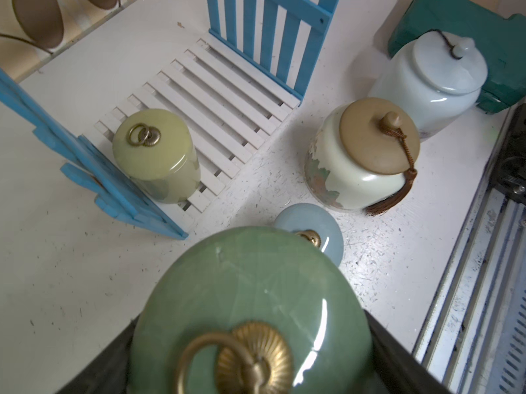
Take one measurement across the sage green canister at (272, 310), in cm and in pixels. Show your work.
True size ≈ 7.2 cm
Opposite edges: (143, 310), (363, 310)
Apparent size = 363 − 143 = 220 px
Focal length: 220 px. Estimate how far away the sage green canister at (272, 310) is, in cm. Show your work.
Distance from the camera = focal length × true size / apparent size = 220 × 7.2 / 220 = 7.2 cm
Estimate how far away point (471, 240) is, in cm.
33.7
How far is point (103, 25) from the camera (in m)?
0.406
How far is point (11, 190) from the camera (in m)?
0.308
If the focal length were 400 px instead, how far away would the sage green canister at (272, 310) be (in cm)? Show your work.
Distance from the camera = focal length × true size / apparent size = 400 × 7.2 / 220 = 13.1 cm
